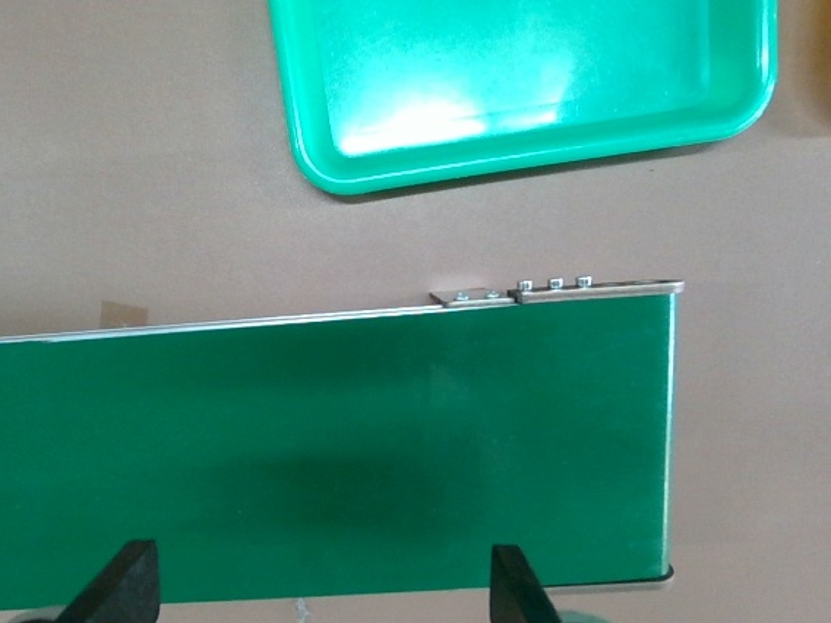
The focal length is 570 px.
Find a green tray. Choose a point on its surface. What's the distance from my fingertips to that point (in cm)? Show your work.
Where the fingertips would meet: pixel (329, 559), depth ≈ 16.4 cm
Green tray: pixel (410, 91), depth ≈ 31.7 cm
Ahead = object depth − fingertip depth = 31.7 − 16.4 = 15.3 cm
Right of the fingertips ≈ 3.5 cm
Down from the fingertips ≈ -20.7 cm
Distance = √(ahead² + right² + down²) = √(15.3² + 3.5² + (-20.7)²) = 26.0 cm
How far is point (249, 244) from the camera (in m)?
0.338
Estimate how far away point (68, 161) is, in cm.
33.2
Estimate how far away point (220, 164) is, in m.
0.329
